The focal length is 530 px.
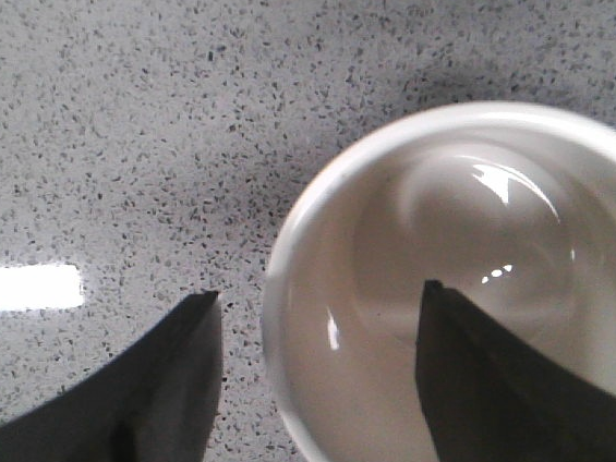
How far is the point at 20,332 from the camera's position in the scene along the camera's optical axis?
237 mm

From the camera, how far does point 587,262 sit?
181 millimetres

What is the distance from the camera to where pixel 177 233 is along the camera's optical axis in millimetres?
216

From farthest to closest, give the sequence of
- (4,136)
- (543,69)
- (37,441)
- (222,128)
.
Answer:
(4,136) > (222,128) > (543,69) > (37,441)

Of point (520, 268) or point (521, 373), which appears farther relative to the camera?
point (520, 268)

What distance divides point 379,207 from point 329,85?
0.049m

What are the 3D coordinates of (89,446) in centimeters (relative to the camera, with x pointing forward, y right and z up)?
(6.5, -2.5, -2.5)

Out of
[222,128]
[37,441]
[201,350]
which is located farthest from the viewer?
[222,128]

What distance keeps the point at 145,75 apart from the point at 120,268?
0.079m

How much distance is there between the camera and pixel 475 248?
0.625ft

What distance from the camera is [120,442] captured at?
7.0 centimetres

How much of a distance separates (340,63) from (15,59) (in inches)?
5.30

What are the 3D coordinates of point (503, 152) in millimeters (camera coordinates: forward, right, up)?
(180, 66, 27)

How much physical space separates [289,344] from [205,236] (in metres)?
0.096

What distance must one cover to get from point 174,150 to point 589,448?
7.07 inches

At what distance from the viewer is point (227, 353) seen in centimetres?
21.8

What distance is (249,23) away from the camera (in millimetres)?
198

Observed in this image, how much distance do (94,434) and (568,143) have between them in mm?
103

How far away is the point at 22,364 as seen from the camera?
239mm

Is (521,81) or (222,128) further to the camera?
(222,128)

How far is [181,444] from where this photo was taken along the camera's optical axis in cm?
9.4

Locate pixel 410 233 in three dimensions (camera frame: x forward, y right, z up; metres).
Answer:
(0.194, 0.037, -0.001)
